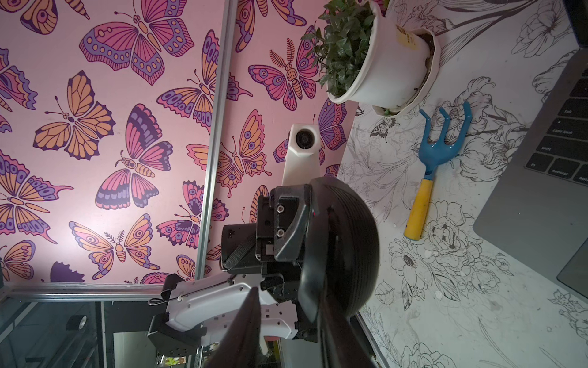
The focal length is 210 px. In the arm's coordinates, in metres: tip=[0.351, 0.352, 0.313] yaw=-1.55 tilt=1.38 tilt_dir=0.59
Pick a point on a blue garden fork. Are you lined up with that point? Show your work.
Blue garden fork: pixel (435, 154)
Spot straight below the gripper: (301, 298)
Offset right in the image ≈ -0.086 m, after correcting for the viewing angle (in raw pixels, the point is right of the landing spot)
Offset up in the image ≈ 0.208 m
Image right, in the arm's axes = (cos(yaw), sin(yaw)) = (cos(-1.55), sin(-1.55)) = (0.021, -1.000)
Image up, in the arm's axes = (-sin(yaw), cos(yaw)) = (1.000, 0.021)
Move = offset right · image right + offset up · image up = -0.086 · (0.021, -1.000) + 0.208 · (1.000, 0.021) = (0.206, 0.090) m
Goal = tip + move = (0.351, 0.352) + (0.206, 0.090) = (0.557, 0.442) m
Distance to move = √(0.206² + 0.090²) = 0.225 m
Lined up (within 0.02 m)? 0.225 ≥ 0.02, so no
